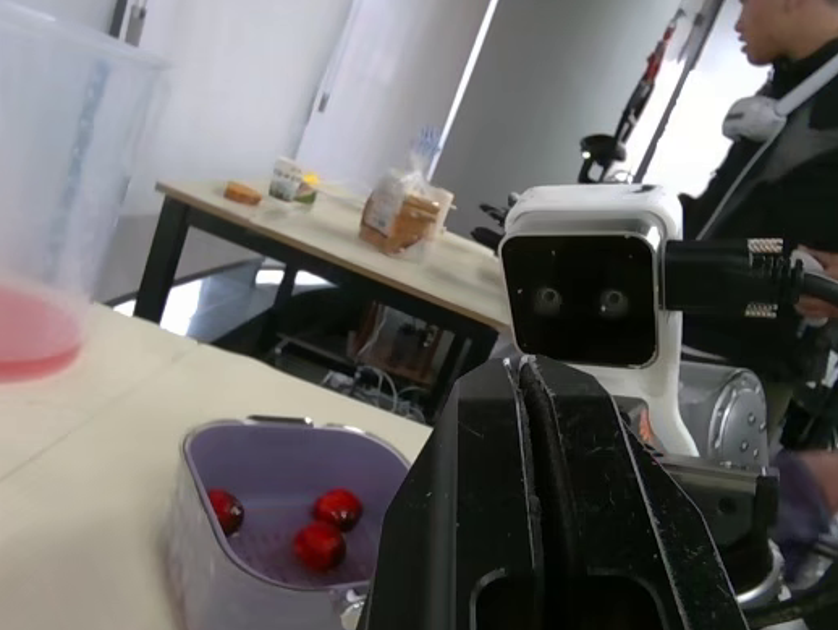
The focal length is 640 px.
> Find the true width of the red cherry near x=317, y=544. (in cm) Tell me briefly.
The red cherry near x=317, y=544 is approximately 3.1 centimeters in width.
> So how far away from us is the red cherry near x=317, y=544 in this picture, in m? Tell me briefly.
The red cherry near x=317, y=544 is at a depth of 0.391 meters.
